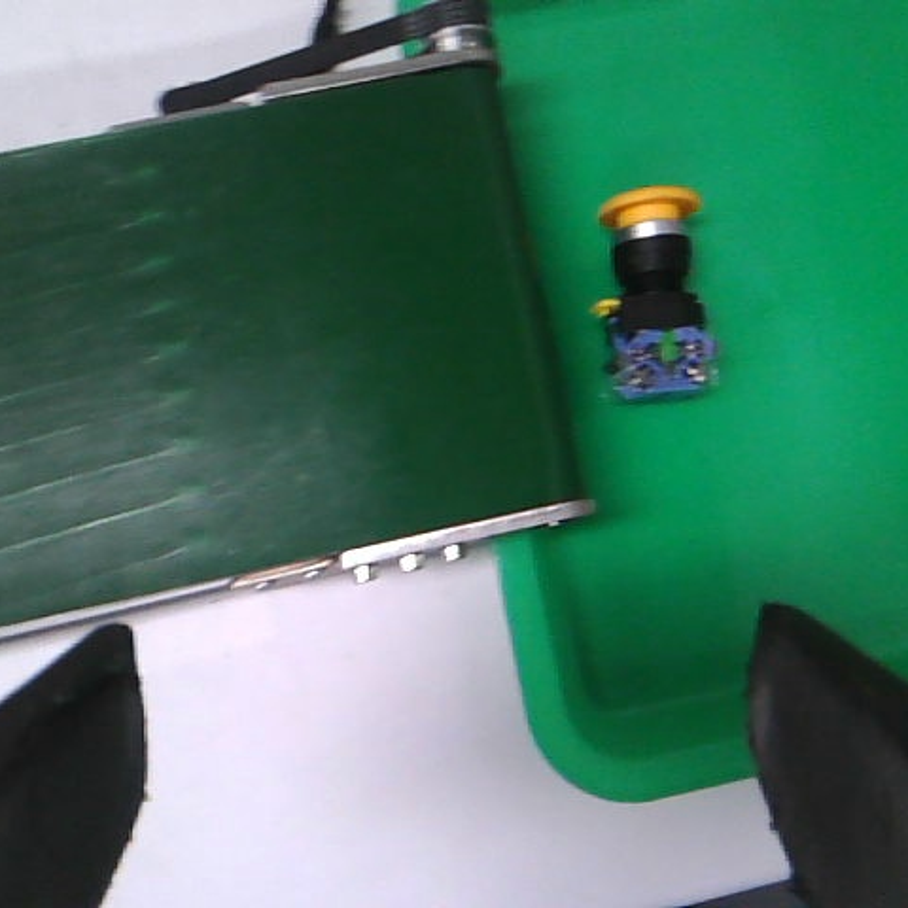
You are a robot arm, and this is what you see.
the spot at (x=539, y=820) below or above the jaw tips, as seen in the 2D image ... below
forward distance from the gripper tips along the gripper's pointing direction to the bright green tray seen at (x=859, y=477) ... 23 centimetres
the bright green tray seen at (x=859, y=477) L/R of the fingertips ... right
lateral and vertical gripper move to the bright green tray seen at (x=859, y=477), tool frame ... 16 centimetres right; 7 centimetres down
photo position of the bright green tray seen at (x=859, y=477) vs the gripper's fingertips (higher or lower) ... higher
